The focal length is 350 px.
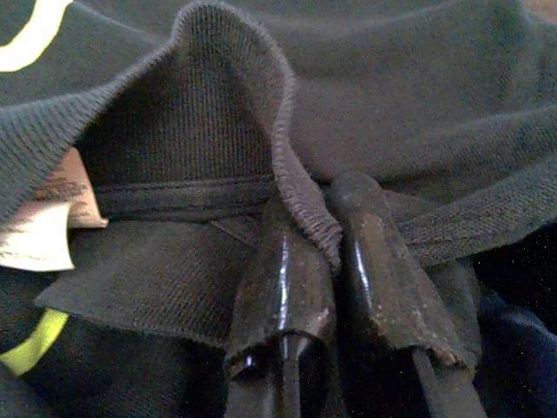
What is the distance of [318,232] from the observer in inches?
2.54

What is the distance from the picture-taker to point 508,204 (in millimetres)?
82

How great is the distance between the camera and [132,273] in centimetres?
8.1

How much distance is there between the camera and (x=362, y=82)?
11.8 centimetres

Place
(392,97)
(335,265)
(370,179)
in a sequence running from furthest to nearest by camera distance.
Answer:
(392,97) → (370,179) → (335,265)

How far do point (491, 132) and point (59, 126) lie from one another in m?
0.111

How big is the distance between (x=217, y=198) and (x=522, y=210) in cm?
7.5

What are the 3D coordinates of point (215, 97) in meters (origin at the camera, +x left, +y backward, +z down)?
(0.017, -0.095, -0.028)

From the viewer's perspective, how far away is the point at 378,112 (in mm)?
115

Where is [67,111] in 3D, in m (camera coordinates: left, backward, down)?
(0.043, -0.072, -0.019)

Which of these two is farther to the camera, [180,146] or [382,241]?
[180,146]

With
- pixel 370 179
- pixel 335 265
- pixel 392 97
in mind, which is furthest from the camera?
pixel 392 97

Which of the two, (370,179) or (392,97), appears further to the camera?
(392,97)

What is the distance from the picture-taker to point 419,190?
0.344ft

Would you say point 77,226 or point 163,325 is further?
point 77,226

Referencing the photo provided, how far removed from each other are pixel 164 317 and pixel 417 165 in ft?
0.262

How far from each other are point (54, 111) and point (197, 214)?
0.042m

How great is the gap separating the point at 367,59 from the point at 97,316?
11.0 centimetres

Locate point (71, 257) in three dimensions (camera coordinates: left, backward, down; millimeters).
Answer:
(52, -88, 13)

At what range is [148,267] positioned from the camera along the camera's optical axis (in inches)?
3.26

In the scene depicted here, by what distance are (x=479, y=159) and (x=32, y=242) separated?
0.388 feet

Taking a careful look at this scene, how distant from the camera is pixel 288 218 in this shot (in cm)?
6.6

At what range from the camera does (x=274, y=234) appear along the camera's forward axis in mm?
63
